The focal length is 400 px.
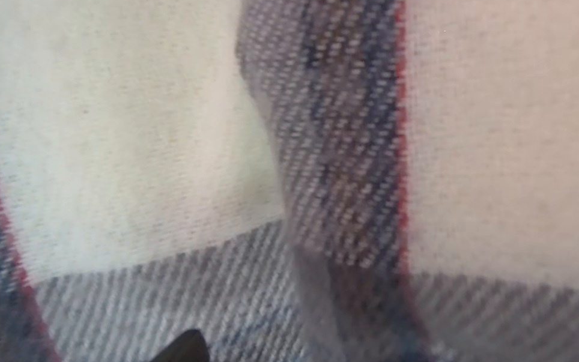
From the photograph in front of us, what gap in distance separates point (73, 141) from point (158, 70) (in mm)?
25

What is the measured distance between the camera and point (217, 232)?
119 mm

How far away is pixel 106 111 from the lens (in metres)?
0.109

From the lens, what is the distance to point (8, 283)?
0.411 feet

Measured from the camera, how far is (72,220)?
118mm

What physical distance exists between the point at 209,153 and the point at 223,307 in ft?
0.133

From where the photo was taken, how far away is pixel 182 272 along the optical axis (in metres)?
0.122

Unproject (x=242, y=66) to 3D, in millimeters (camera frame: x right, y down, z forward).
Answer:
(-10, -26, 100)

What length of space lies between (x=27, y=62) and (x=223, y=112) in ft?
0.136

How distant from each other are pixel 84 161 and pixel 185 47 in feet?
0.115

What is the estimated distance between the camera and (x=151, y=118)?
0.109 m

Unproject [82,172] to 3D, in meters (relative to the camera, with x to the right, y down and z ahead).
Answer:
(-0.047, -0.003, 0.114)

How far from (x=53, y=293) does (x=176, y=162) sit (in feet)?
0.145

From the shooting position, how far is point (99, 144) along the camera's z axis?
0.111 metres

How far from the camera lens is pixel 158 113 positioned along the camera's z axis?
0.109 m

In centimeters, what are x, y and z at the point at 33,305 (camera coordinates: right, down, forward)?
(-6.1, 2.8, 12.7)

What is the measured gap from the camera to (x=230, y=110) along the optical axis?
10.7 cm
